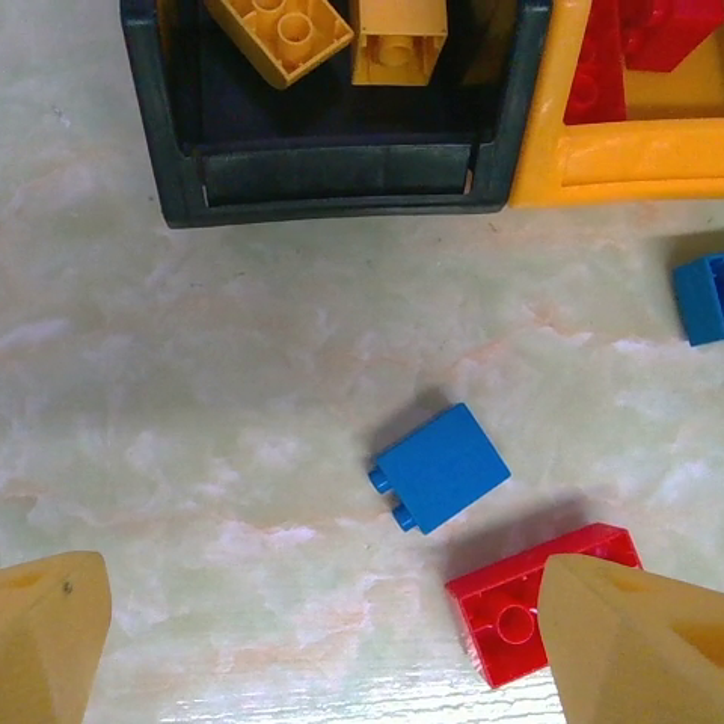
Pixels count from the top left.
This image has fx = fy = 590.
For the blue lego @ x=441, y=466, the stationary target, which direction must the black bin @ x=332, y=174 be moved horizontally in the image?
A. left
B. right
B.

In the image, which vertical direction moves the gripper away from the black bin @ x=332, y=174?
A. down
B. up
A.

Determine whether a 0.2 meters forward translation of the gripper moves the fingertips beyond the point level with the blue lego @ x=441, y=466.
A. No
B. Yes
B.

